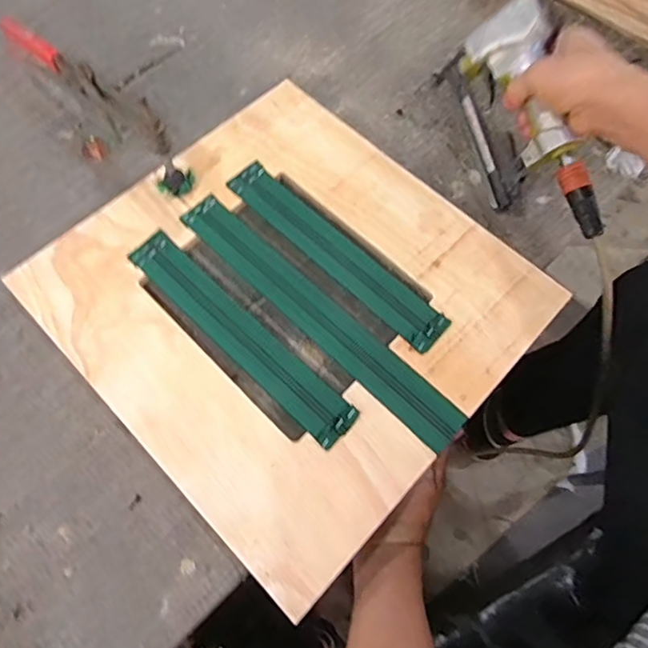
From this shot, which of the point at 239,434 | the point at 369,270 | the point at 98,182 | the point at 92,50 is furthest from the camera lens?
the point at 92,50

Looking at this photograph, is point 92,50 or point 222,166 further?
point 92,50

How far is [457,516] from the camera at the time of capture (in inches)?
38.65

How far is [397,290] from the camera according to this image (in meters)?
0.55

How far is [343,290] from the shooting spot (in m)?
0.56

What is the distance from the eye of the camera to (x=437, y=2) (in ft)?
2.40

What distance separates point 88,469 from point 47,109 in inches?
17.83

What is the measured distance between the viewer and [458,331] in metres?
0.54

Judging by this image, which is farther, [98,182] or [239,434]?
[98,182]

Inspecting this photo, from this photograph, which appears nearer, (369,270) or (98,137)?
(369,270)

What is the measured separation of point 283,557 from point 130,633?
0.14 metres

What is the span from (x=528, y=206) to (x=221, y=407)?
1.315 feet

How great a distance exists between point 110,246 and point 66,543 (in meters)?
0.29

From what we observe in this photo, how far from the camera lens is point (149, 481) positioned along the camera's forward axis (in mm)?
489

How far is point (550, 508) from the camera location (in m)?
0.98

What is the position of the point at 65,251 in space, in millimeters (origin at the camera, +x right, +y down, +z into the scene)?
(-276, -77, 564)

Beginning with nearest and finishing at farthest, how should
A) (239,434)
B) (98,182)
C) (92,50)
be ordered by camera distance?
(239,434), (98,182), (92,50)

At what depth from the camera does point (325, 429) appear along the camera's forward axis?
49.5cm

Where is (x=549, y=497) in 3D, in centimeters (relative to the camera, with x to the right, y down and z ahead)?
(40.4, 31.1, 98.9)

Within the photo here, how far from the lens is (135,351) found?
1.725 ft

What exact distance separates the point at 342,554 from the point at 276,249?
1.012 feet

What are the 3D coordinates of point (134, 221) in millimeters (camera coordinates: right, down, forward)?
(-207, -112, 579)

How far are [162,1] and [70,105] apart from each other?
0.22 m
